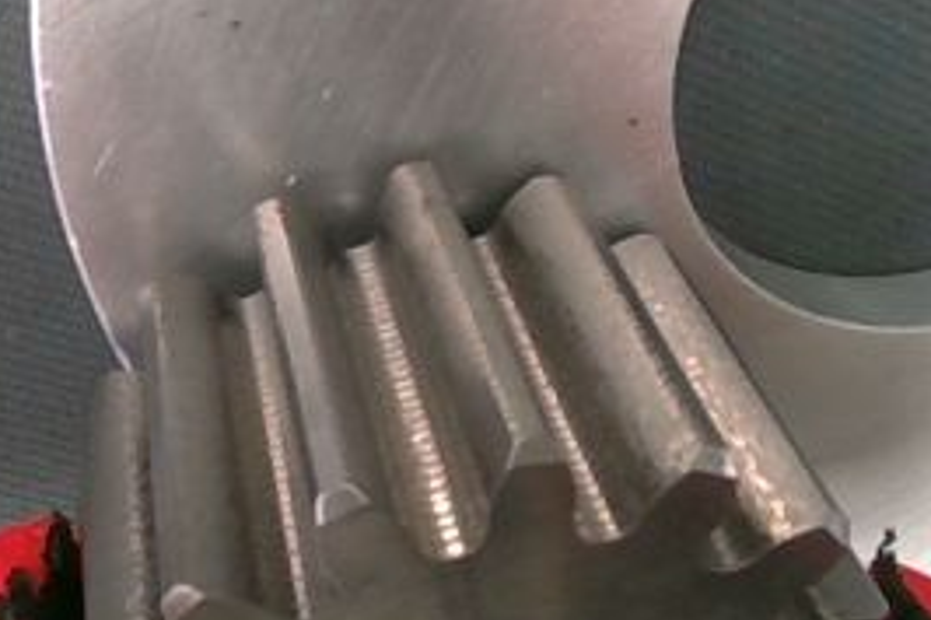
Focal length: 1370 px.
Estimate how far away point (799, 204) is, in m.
0.114
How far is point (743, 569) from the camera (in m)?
0.077
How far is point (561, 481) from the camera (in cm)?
7.3
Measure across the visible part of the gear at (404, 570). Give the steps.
Physical size: about 4.7 cm
Endpoints: (89, 575), (859, 565)
Apparent size = sqrt((859 - 89)^2 + (575 - 565)^2) = 770 px
